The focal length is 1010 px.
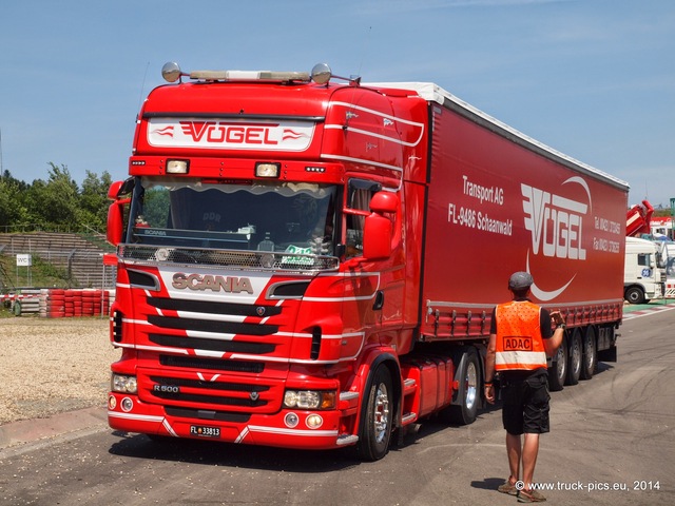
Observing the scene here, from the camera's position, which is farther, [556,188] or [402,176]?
[556,188]

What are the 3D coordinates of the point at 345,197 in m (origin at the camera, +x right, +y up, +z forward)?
(0.08, 0.53, 9.62)

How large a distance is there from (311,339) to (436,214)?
129 inches

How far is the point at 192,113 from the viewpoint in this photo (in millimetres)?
9984

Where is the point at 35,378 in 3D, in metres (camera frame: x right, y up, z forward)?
(-4.64, -1.94, 15.58)

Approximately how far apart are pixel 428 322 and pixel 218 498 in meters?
4.33

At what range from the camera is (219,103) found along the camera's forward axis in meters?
9.95

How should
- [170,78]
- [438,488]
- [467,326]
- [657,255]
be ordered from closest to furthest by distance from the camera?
[438,488]
[170,78]
[467,326]
[657,255]

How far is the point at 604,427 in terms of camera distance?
1346 centimetres

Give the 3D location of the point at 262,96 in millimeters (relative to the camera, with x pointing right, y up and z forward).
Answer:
(-736, 1528, 9898)

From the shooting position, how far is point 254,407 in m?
9.45

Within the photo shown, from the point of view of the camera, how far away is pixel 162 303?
31.6 feet

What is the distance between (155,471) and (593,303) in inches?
502

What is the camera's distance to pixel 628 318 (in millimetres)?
41875

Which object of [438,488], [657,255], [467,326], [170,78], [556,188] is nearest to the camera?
[438,488]

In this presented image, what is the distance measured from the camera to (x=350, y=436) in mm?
9719

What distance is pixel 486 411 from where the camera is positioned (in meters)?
15.0

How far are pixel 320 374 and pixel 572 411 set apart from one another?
23.0 ft

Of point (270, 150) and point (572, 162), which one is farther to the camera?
point (572, 162)

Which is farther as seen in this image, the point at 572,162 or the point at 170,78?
the point at 572,162

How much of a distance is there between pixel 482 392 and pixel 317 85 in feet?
19.3

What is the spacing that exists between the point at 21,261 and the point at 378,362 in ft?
109

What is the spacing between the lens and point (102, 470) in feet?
30.7
